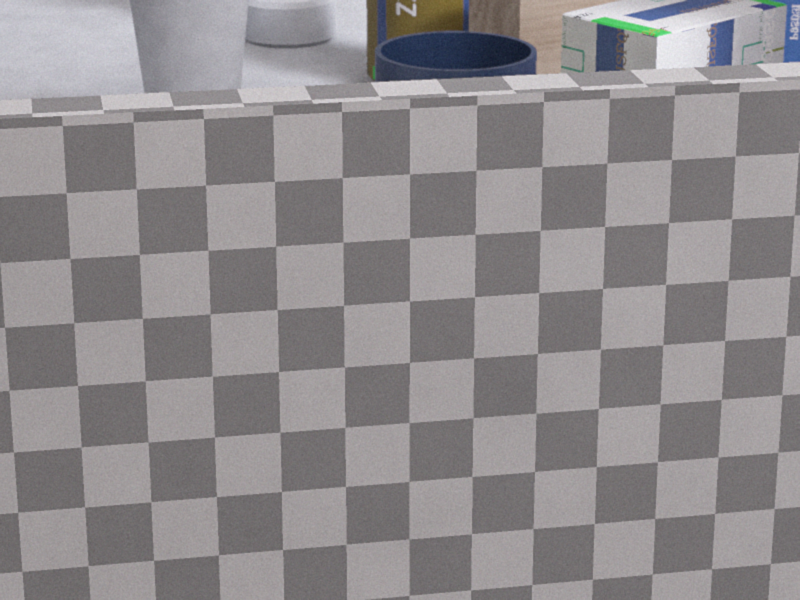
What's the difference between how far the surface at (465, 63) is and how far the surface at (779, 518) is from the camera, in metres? 0.56 metres.
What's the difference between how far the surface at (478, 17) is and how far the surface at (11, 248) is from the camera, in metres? 0.80 metres.
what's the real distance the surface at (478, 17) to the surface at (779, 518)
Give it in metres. 0.77 metres.
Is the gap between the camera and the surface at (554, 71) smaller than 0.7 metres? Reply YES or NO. NO.
